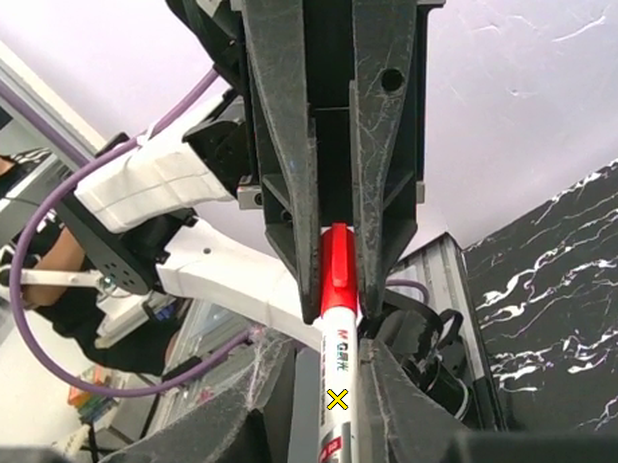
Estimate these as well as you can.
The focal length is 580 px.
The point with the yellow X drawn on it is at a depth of 147 mm.
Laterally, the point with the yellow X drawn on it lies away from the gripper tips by 4 mm right.
